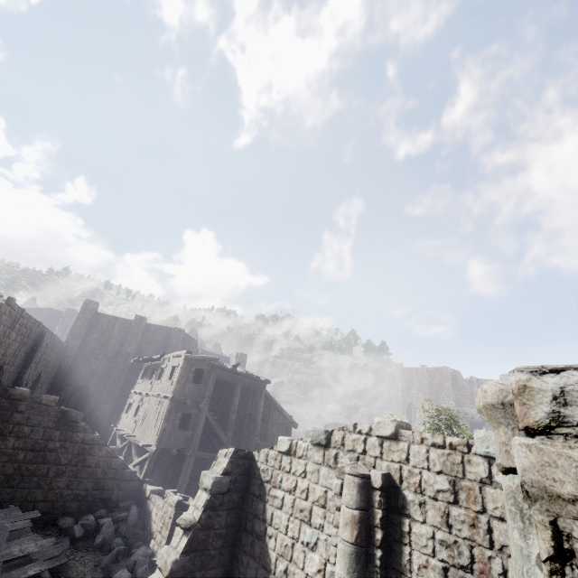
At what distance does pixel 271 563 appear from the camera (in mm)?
7973

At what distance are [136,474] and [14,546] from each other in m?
7.50

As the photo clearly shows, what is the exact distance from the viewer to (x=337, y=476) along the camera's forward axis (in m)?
7.28

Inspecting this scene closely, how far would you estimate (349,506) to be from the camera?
645cm

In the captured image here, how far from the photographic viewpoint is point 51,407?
13859mm

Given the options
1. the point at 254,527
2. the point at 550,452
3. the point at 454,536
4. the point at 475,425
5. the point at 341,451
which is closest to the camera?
the point at 550,452

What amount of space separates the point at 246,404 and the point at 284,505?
15.8 meters

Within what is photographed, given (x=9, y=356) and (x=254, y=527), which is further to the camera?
(x=9, y=356)

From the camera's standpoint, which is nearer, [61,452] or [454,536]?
[454,536]

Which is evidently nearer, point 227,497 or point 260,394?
point 227,497

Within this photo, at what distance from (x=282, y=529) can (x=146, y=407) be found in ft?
51.3

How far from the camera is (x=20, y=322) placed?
15.9 meters

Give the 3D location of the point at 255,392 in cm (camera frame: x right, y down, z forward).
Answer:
(-285, 870, 2433)

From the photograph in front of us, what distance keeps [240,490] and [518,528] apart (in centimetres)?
1005

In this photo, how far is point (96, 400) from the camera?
2844 centimetres

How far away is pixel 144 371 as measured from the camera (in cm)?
2497

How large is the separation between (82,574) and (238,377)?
12.0 metres

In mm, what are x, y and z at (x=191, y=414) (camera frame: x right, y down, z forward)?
(-6267, 8075, 18656)

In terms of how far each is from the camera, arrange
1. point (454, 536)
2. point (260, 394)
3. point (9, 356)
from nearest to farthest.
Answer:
point (454, 536), point (9, 356), point (260, 394)

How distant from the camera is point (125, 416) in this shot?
893 inches

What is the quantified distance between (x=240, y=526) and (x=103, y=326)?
28.1 meters

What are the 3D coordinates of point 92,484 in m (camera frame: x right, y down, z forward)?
(-9.66, 9.61, 14.21)

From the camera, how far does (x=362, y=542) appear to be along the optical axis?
6098 millimetres
